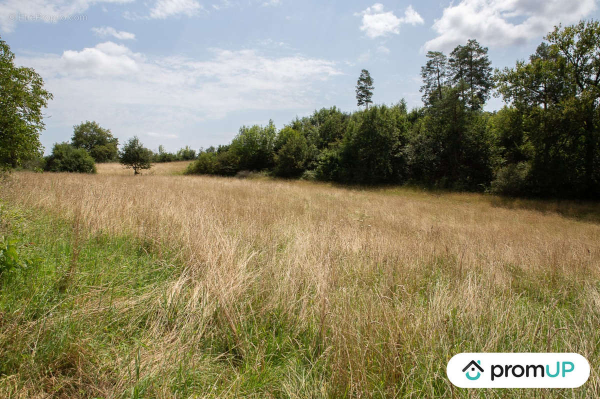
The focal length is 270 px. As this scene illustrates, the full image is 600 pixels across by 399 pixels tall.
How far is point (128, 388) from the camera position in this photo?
158 centimetres

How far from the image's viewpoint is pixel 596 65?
1725cm

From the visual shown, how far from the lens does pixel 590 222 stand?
43.0ft

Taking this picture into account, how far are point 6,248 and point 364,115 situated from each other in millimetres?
28745

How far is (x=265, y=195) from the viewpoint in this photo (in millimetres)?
12383

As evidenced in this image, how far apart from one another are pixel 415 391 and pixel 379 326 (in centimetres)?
55

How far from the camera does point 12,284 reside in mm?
2260

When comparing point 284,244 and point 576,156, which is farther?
point 576,156

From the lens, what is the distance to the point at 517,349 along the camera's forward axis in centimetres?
201

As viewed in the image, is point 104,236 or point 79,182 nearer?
point 104,236

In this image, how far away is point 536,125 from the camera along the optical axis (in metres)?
17.8

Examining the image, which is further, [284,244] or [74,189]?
[74,189]

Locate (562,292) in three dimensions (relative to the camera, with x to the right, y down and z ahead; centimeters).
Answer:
(387, 137, 392)

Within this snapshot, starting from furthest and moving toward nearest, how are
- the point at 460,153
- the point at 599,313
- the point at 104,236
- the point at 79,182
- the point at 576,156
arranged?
the point at 460,153 → the point at 576,156 → the point at 79,182 → the point at 104,236 → the point at 599,313

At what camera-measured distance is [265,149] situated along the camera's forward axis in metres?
38.2

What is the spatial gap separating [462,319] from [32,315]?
3.44 m

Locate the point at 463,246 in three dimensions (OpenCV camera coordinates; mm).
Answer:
(3494, 1006, 5688)

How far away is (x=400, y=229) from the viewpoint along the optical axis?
7613 mm

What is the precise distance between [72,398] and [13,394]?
29 cm

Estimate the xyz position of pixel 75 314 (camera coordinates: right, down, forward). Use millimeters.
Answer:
(-1768, 904, 2090)

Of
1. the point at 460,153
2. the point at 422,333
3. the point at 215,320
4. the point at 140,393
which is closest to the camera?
the point at 140,393

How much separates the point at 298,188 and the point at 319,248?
48.6ft

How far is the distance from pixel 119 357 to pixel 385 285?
250cm
